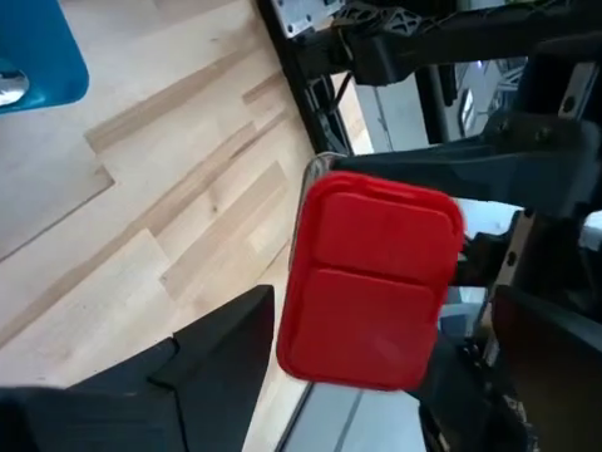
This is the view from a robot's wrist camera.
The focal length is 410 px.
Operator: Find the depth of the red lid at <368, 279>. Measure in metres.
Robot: around 0.113m
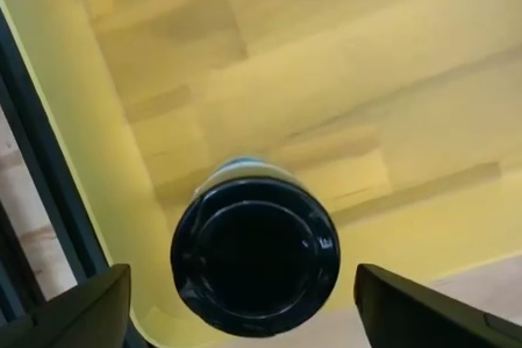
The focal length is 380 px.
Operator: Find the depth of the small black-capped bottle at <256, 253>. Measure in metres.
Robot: around 0.095m
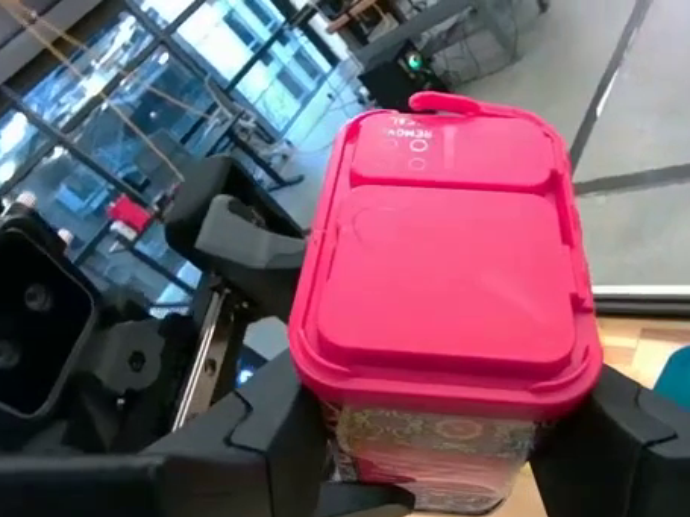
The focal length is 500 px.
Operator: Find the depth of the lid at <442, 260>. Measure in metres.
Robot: around 0.080m
